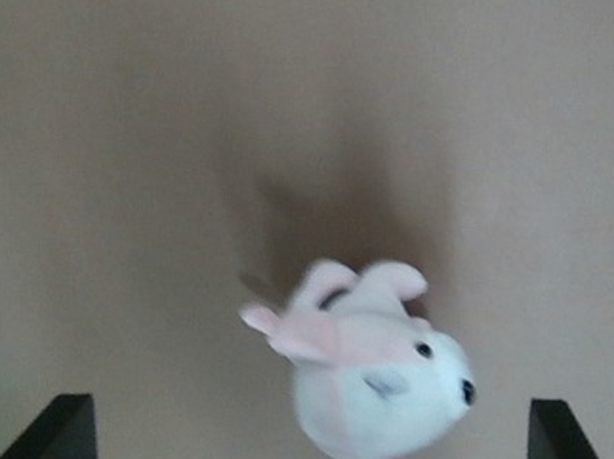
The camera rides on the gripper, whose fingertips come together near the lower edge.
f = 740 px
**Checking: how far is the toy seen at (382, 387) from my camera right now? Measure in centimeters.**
49 centimeters

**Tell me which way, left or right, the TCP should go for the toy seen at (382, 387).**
Right

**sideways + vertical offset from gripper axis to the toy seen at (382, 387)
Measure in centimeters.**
2 centimeters right, 11 centimeters down

